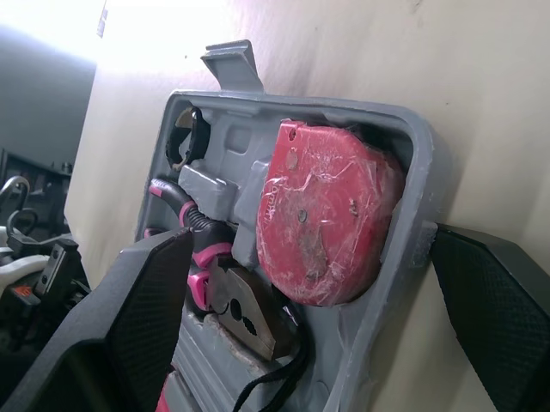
quick q: the surface at 428,130 under 4 cm from the cam?
[A] Yes [B] No
B

How far is the surface at 361,178 located from the surface at 444,124? Use centimetres.
3 cm

Between the surface at 220,254 and the surface at 437,282, how far is it?
[A] 10 cm [B] 2 cm [C] 21 cm [D] 4 cm
A

Camera-wise, the surface at 220,254 or the surface at 437,282, which is closer?
[A] the surface at 220,254 [B] the surface at 437,282
B

Am I right that the surface at 361,178 is closer to the camera than the surface at 264,251, or not?
[A] No [B] Yes
B

Report the point-to-point distance between the surface at 320,287 and the surface at 264,251. Use centimetres.
3 cm

How far away from the viewer does the surface at 444,124 sit?
[A] 17 cm [B] 5 cm [C] 10 cm [D] 3 cm
C

